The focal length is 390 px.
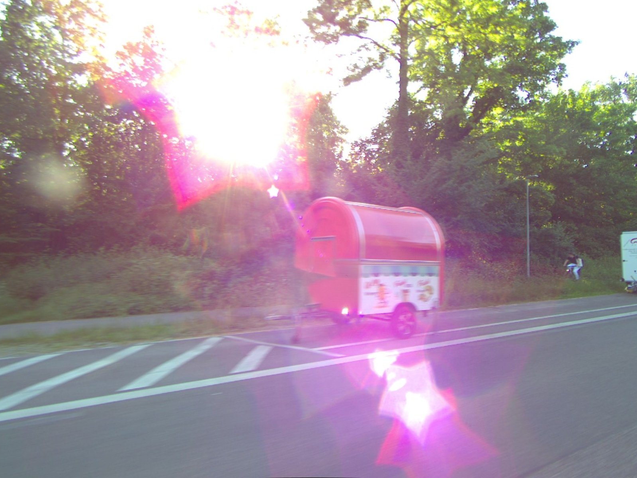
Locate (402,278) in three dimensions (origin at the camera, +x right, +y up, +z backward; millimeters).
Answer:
(1493, -678, -7002)

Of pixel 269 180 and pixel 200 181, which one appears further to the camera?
pixel 200 181

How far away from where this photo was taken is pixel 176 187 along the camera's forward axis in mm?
24328

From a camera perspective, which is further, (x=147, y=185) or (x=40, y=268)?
(x=147, y=185)

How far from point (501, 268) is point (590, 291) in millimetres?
5190

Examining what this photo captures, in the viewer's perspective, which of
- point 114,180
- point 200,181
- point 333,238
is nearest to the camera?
point 333,238

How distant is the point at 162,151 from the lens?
2251cm

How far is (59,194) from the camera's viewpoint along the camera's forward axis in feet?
71.8

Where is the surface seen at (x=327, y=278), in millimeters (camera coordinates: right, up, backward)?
(158, -674, -6939)

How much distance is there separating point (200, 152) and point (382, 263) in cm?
2448

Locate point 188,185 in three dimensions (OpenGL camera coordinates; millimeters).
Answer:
(-8361, 3311, -25074)

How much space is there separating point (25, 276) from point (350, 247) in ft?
54.8

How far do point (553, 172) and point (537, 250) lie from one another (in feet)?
40.3

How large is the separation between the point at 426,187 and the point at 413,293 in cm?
913

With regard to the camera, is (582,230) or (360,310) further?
(582,230)

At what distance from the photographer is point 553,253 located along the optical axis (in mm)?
22196

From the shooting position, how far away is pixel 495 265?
799 inches

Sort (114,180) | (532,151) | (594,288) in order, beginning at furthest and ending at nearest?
(114,180) > (532,151) > (594,288)

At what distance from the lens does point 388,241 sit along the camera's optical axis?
6798 mm

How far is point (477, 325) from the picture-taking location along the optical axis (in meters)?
7.94

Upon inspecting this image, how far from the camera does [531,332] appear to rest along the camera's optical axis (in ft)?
23.4

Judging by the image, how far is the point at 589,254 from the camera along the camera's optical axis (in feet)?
90.9

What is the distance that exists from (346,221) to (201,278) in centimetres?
674
